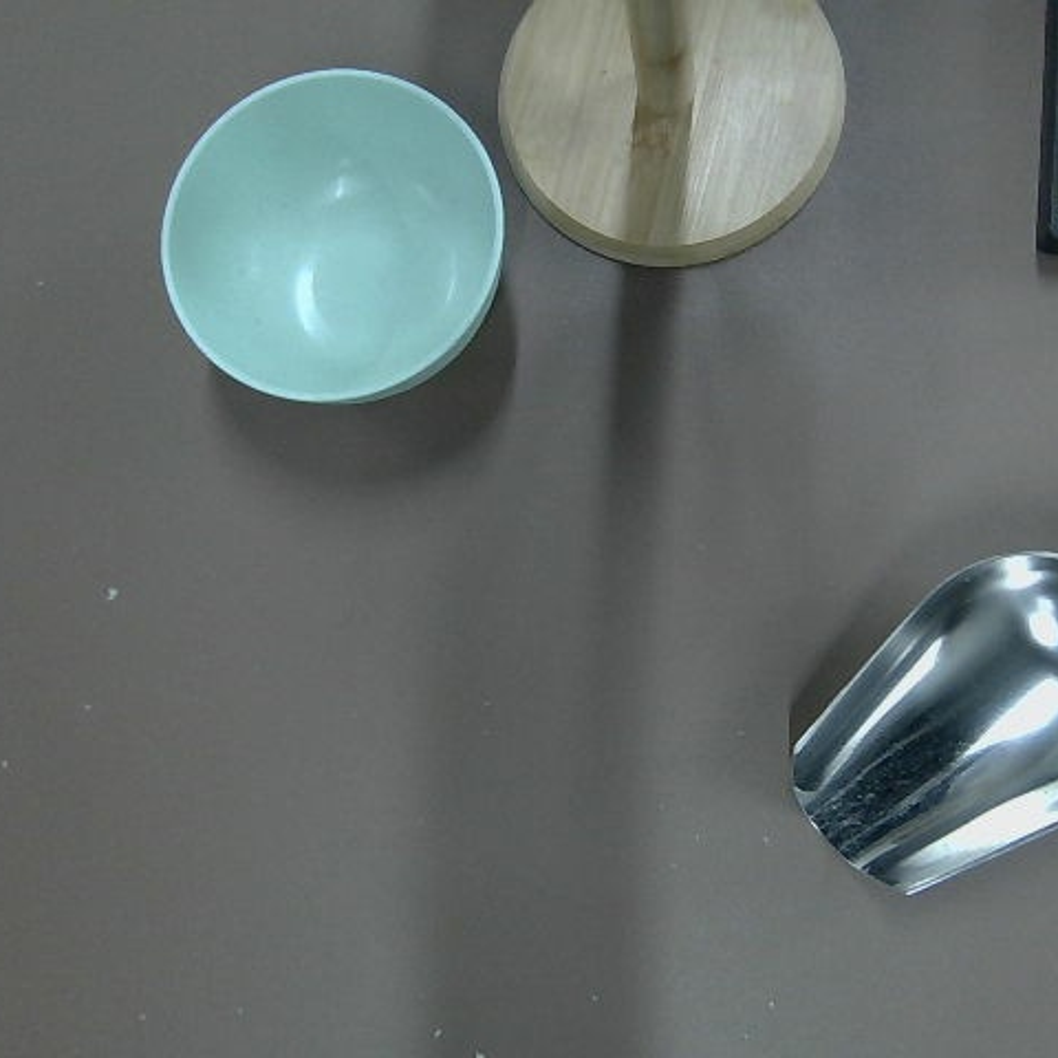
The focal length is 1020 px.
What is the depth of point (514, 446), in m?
0.436
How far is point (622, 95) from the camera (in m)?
0.440
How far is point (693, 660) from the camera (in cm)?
42.0
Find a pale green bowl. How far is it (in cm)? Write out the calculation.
Position in the image: (336, 234)
Edges: (162, 235), (503, 235)
Apparent span = 503 - 162 = 341 px
Real span: about 13.4 cm
Depth = focal length * real span / apparent span = 1020 * 13.4 / 341 = 40.1 cm
